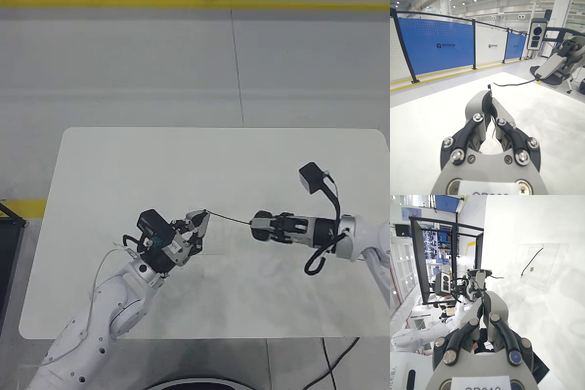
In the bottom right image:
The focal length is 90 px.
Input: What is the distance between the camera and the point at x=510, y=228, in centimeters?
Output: 34.5 centimeters
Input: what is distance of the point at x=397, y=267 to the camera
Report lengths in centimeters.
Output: 335.6 centimeters
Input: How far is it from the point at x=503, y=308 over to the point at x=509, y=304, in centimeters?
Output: 30.3 centimeters
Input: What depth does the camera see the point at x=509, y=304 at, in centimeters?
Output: 37.9 centimeters
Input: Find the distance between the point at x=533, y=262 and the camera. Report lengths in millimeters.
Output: 262 millimeters
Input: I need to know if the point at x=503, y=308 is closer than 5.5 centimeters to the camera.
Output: nope
